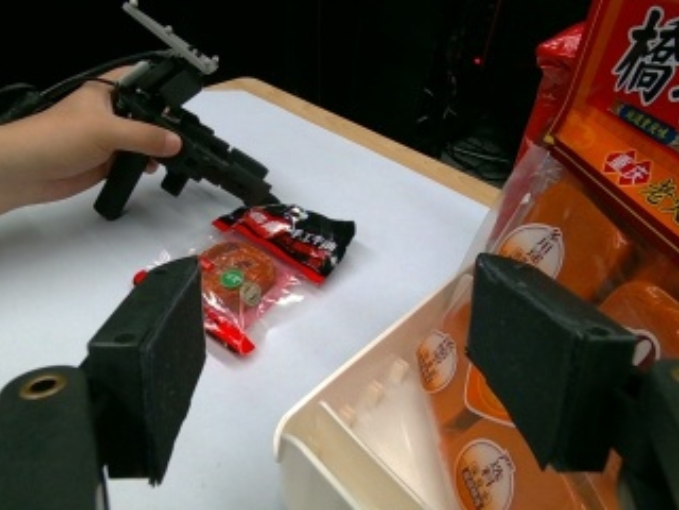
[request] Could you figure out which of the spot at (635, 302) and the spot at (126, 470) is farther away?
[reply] the spot at (635, 302)
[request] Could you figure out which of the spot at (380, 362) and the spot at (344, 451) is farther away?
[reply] the spot at (380, 362)
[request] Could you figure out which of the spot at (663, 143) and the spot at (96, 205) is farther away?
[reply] the spot at (96, 205)
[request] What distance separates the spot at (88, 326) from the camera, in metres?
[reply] 0.306 metres
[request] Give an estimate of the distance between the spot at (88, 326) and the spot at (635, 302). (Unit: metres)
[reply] 0.312 metres
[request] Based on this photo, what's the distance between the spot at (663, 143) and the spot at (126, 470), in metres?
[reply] 0.212 metres
